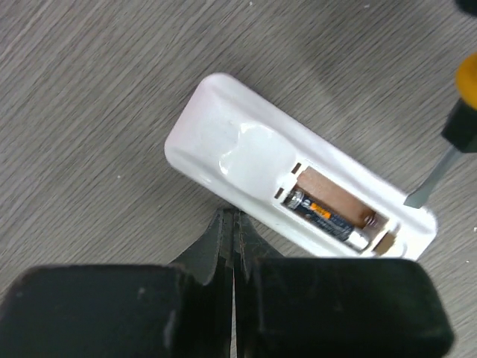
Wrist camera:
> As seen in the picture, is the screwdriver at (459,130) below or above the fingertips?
above
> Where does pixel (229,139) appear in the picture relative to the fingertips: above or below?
above
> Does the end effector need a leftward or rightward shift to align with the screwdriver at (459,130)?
right
